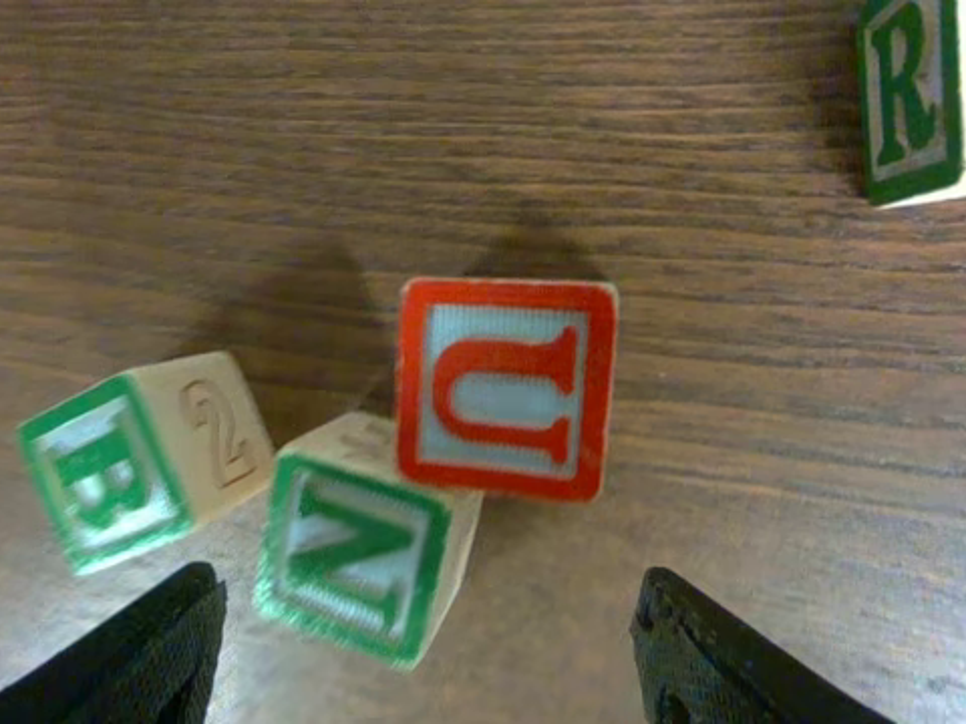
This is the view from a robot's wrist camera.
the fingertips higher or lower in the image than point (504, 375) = Lower.
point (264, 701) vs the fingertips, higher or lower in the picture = Lower.
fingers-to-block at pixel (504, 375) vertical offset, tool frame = Up by 3.2 cm.
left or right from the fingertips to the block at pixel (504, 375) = Right.
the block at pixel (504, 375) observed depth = 9.0 cm.
